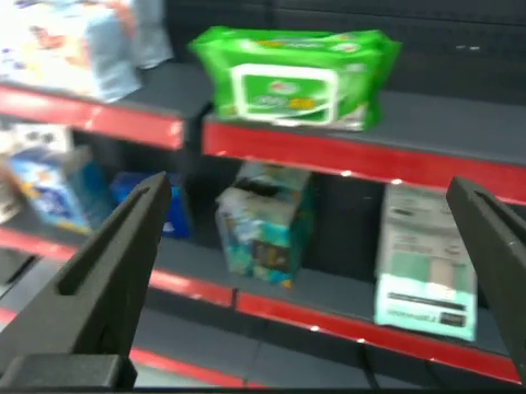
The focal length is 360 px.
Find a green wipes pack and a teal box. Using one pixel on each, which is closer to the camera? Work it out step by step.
Green wipes pack: pixel (298, 78), depth ≈ 38.8 cm
Teal box: pixel (64, 187), depth ≈ 80.4 cm
Compare the depths: 38.8 < 80.4
Answer: green wipes pack
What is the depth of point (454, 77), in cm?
54.9
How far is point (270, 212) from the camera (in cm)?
63.3
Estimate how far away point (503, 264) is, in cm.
9.5
